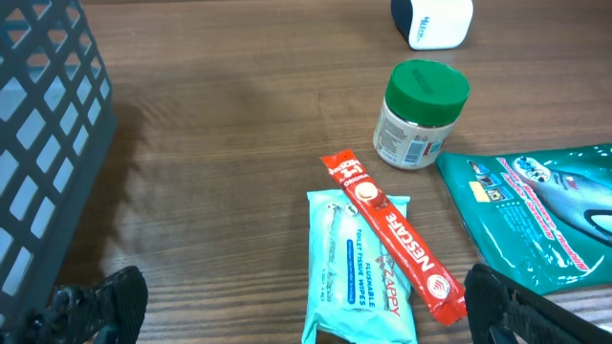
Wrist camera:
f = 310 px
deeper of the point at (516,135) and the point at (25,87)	point at (516,135)
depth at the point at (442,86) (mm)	256
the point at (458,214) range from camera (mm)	277
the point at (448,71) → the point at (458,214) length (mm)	127
